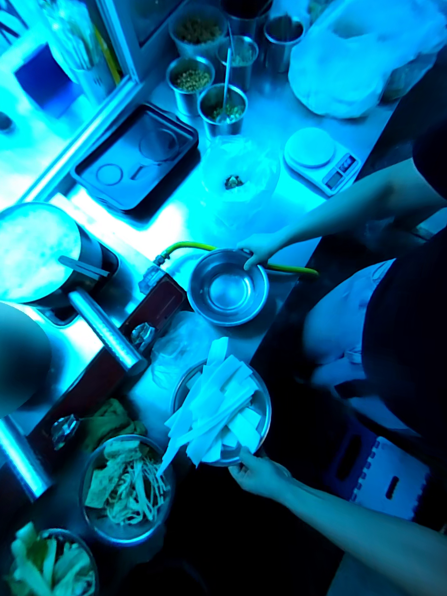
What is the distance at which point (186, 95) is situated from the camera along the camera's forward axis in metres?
0.709

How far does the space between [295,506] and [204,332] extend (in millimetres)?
331

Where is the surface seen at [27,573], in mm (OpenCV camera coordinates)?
(-353, 495, 449)

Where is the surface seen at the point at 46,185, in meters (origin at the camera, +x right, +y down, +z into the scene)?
(-0.494, -0.314, 0.699)

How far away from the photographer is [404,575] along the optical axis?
0.284 meters

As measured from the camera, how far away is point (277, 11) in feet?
2.429

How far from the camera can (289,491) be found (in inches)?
14.98

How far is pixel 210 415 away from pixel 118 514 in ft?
0.914

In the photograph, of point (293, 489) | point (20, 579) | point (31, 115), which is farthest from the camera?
point (31, 115)

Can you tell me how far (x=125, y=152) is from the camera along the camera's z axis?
2.344ft

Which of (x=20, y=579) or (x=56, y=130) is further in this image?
(x=56, y=130)

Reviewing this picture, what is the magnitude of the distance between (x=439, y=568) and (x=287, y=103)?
41.48 inches

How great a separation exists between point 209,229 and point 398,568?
695mm

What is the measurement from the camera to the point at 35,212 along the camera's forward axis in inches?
17.71

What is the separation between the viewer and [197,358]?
515 mm

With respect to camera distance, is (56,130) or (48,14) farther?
(56,130)

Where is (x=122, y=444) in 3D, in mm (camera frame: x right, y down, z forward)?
(-204, 297, 506)

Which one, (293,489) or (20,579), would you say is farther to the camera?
(20,579)

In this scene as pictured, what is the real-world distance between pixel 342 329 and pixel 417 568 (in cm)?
34.7

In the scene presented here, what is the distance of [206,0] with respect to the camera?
77.4 cm

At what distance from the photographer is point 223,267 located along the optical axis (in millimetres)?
618

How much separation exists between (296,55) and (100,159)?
607 mm

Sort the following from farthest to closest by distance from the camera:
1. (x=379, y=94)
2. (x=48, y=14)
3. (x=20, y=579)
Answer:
(x=379, y=94), (x=48, y=14), (x=20, y=579)
